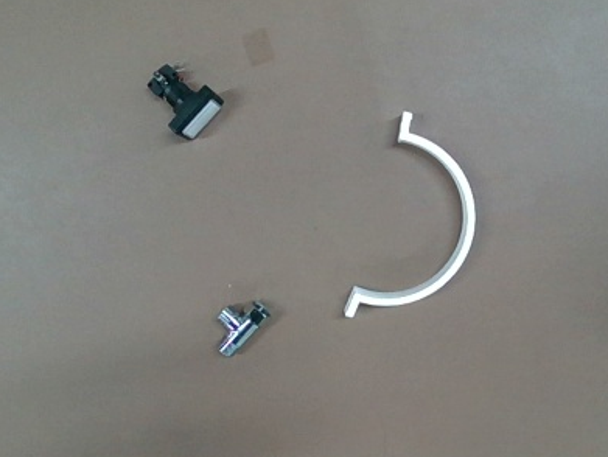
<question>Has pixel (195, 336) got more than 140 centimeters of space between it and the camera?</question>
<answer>no</answer>
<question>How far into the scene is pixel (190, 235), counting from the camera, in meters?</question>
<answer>0.581 meters</answer>
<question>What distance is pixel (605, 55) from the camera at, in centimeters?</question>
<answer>54.5 centimeters</answer>
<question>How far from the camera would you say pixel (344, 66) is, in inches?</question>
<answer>22.1 inches</answer>
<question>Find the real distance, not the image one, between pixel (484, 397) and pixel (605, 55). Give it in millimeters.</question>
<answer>336 millimeters</answer>
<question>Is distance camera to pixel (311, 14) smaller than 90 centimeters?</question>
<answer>yes</answer>
